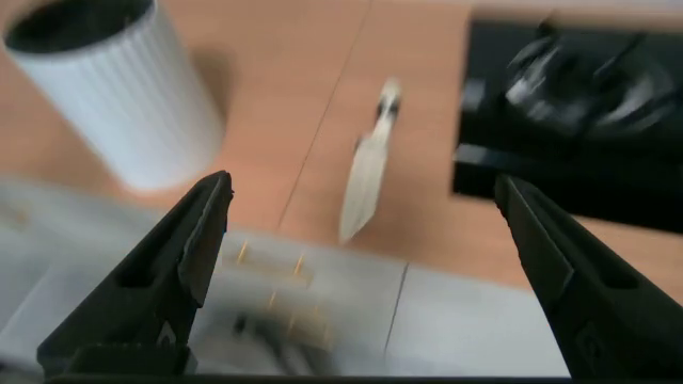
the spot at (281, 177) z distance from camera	47 cm.
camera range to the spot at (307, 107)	54 cm.
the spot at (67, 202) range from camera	50 cm.
